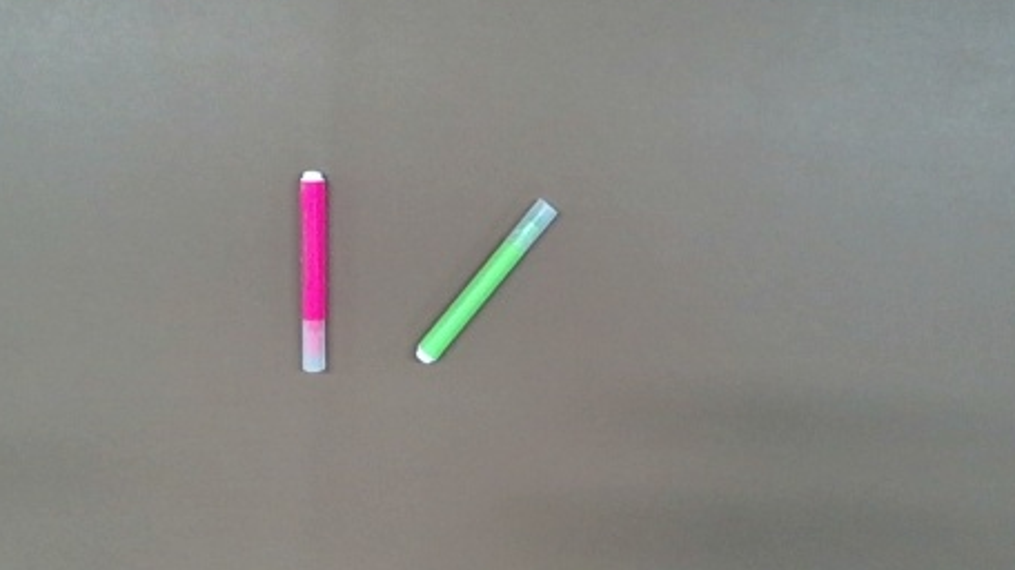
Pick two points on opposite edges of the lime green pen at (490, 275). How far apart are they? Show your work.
True size ≈ 13.3 cm
Edges: (420, 361), (549, 204)
Apparent size = √((549 - 420)² + (361 - 204)²) = 203 px
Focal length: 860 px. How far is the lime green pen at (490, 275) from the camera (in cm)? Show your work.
Depth = focal length × true size / apparent size = 860 × 13.3 / 203 = 56.3 cm
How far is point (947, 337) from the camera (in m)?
0.577
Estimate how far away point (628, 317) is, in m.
0.581
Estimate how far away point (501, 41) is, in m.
0.544
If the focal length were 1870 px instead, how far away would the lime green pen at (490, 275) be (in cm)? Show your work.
Depth = focal length × true size / apparent size = 1870 × 13.3 / 203 = 122.5 cm
